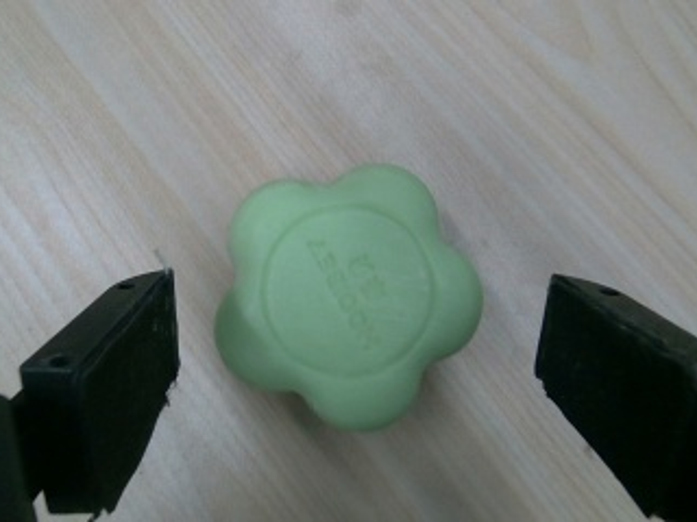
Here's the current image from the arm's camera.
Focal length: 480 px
Prompt: The green soap: how wide in cm?
Response: 5.6 centimetres.

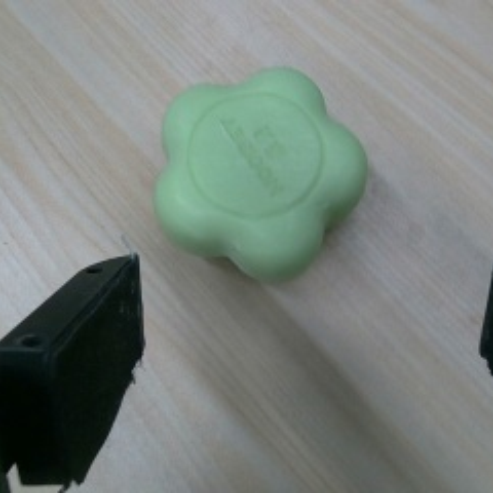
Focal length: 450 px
Prompt: The flower-shaped soap: how wide in cm?
Response: 6.1 centimetres.

